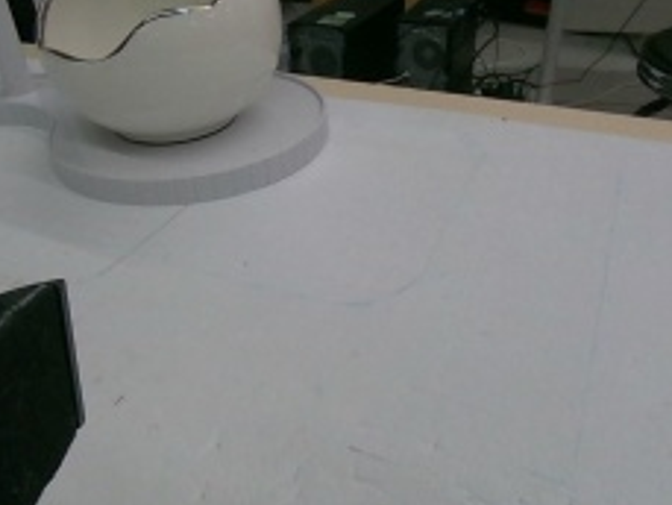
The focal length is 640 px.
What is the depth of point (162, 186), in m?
0.33
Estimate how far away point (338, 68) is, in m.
1.58
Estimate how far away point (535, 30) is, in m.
2.56
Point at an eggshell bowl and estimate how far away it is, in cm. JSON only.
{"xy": [162, 22], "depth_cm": 29.2}
